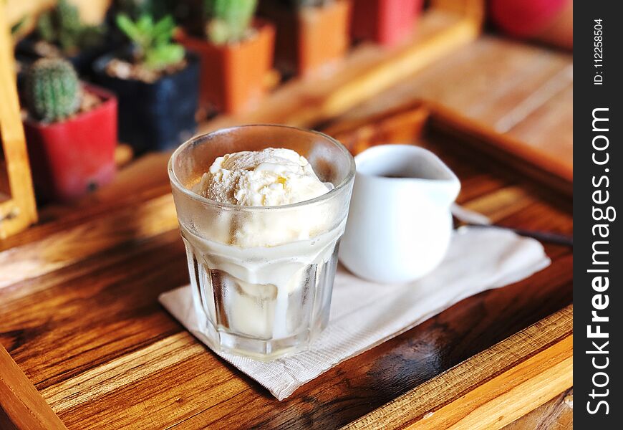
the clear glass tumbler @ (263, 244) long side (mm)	96
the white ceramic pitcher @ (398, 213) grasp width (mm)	63
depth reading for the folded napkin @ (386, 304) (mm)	507
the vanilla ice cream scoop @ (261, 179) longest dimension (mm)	47
